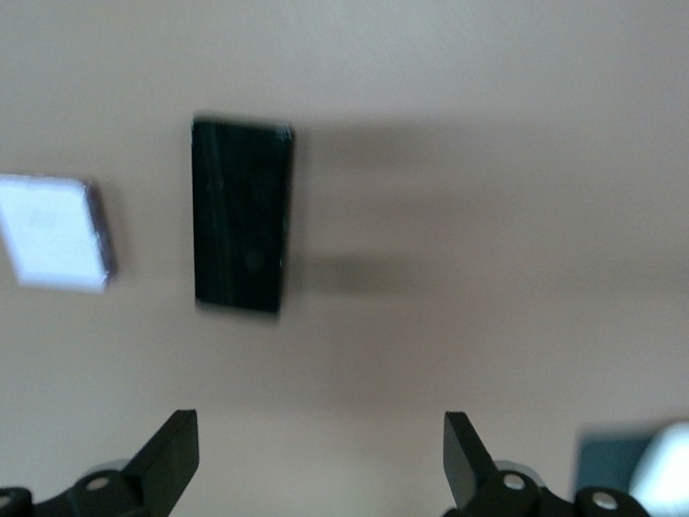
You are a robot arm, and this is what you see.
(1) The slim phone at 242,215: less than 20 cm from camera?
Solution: no
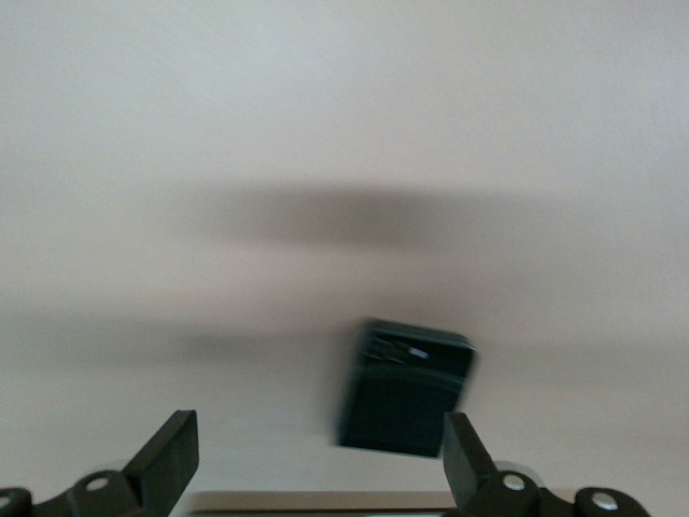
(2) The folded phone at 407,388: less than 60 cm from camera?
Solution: yes
